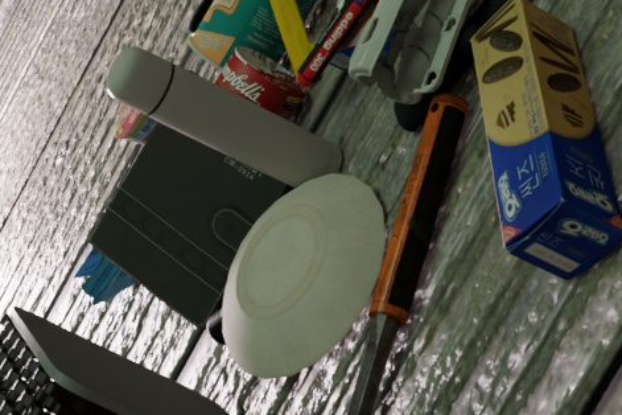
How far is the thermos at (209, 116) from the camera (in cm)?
107.8
